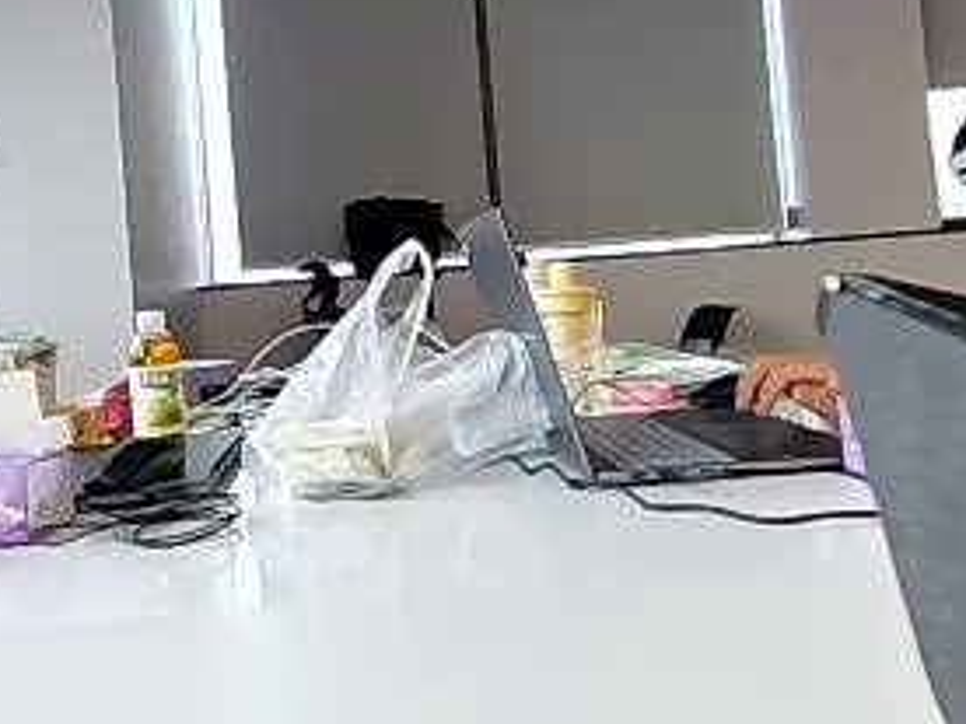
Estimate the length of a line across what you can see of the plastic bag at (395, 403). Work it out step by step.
Real span: about 16.9 cm
Endpoints: (322, 344), (469, 463)
Span in pixels = sqrt((469 - 322)^2 + (463 - 344)^2) = 189 px
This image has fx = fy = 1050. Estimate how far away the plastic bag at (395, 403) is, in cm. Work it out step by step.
Depth = focal length * real span / span in pixels = 1050 * 16.9 / 189 = 93.9 cm
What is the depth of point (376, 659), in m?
0.501
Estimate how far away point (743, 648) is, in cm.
47.7
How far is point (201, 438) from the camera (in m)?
1.150
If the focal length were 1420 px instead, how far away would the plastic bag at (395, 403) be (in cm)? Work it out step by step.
Depth = focal length * real span / span in pixels = 1420 * 16.9 / 189 = 127.0 cm
